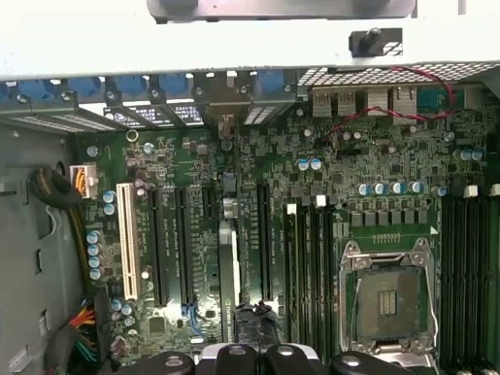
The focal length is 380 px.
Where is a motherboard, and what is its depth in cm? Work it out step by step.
Location: (354, 228)
Edge pixels: (86, 230), (496, 241)
Size in pixels = √((496 − 86)² + (241 − 230)²) = 410 px
Real size ≈ 31.9 cm
Distance from the camera = focal length × real size ÷ size in pixels = 380 × 31.9 ÷ 410 = 29.6 cm
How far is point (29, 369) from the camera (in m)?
0.215
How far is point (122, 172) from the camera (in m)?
0.286
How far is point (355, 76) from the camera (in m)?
0.225
